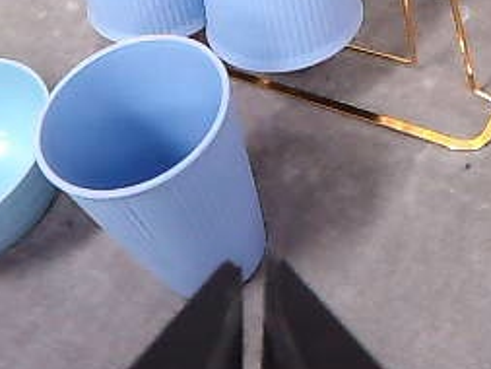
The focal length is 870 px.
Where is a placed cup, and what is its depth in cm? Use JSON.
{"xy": [140, 131], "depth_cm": 40.1}
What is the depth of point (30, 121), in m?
0.48
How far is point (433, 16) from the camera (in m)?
0.49
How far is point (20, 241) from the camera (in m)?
0.46
